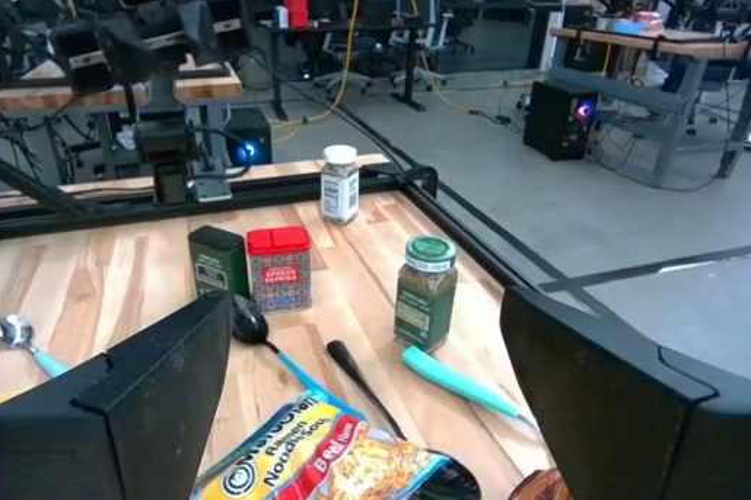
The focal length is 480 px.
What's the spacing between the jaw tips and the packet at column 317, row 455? 22.7 cm
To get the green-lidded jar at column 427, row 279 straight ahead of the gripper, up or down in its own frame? Down
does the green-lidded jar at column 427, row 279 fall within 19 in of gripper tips Yes
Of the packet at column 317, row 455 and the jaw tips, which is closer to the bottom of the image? The packet at column 317, row 455
